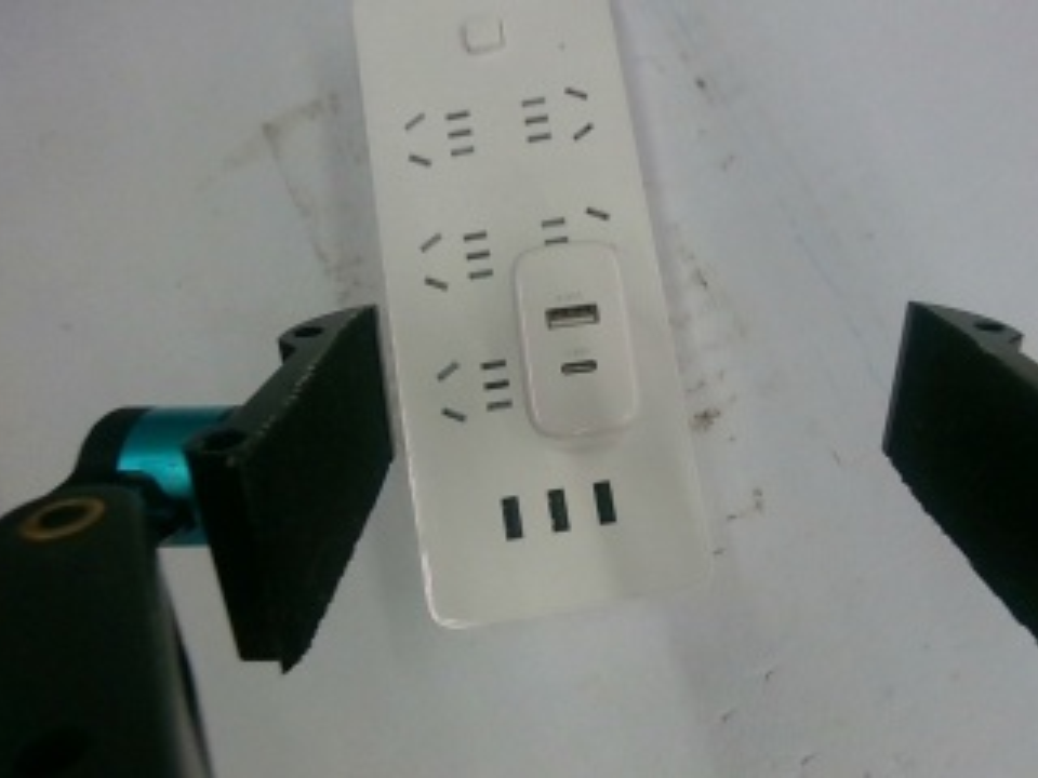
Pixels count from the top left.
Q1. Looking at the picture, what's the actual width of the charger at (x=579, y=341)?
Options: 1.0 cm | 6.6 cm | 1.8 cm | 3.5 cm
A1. 3.5 cm

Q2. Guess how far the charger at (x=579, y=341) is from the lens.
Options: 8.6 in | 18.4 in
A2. 8.6 in

